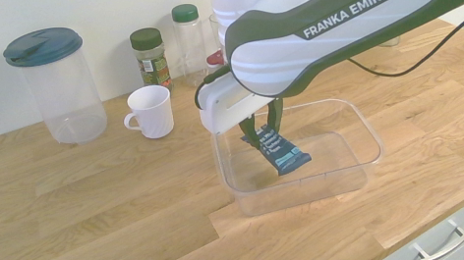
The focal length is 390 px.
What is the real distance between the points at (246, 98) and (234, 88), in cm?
3.4
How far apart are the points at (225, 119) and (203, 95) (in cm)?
5.3
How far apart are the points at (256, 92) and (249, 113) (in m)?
0.185
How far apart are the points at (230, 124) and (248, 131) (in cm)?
7.1
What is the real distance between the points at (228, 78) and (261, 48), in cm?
18.3
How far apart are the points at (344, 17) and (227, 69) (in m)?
0.245
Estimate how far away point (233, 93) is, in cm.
54.0
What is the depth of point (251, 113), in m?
0.600
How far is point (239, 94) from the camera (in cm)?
55.3
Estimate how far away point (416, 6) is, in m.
0.290
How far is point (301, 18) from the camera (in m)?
0.333
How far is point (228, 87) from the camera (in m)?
0.529
